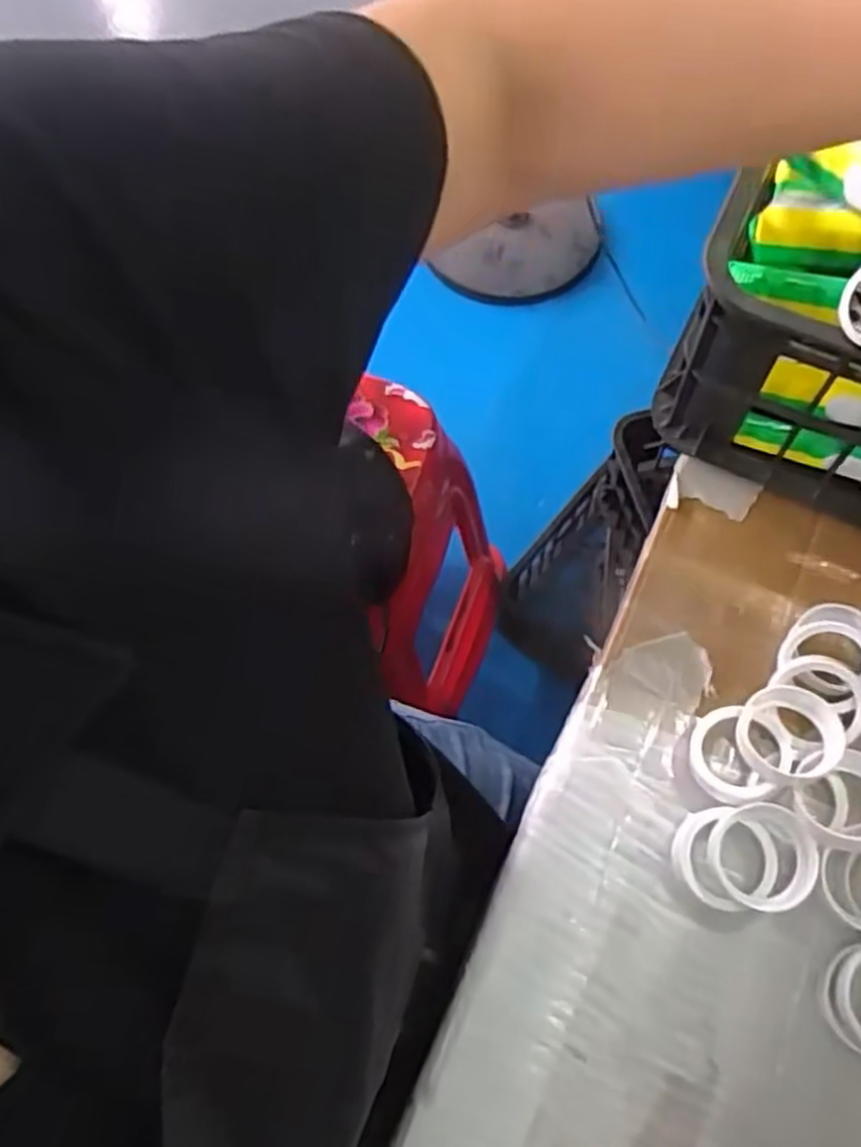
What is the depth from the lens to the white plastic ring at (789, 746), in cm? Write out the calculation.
Edges: (735, 735), (845, 735)
Actual span across the view ≈ 6.0 cm
Apparent span = 845 − 735 = 110 px
Focal length ≈ 770 px
Depth = focal length × actual span / apparent span = 770 × 6.0 / 110 = 42.0 cm
